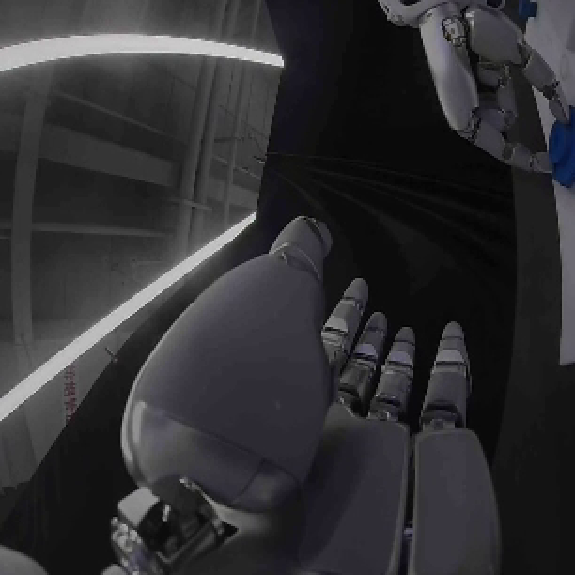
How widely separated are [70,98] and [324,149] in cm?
212.8

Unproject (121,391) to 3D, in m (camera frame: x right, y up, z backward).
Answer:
(-0.582, -0.315, -0.774)

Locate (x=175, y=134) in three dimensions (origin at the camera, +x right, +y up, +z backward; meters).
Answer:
(-1.197, 1.287, -2.343)

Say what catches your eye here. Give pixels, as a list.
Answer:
- gear (570, 149)

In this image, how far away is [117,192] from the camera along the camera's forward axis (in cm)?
206.2

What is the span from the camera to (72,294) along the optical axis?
6.439 feet

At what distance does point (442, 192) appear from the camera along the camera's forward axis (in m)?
1.016

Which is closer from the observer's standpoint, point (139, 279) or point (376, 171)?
point (376, 171)

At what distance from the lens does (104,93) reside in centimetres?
165.2

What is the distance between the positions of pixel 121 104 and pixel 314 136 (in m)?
1.891

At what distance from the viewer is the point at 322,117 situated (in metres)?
1.382

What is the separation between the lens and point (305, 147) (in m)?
1.459

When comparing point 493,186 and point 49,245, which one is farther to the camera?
point 49,245

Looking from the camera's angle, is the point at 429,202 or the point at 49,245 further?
the point at 49,245

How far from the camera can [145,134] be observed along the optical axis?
2120 mm

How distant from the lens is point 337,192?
124.3cm

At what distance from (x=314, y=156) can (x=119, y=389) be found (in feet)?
4.451

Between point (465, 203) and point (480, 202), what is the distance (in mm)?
74
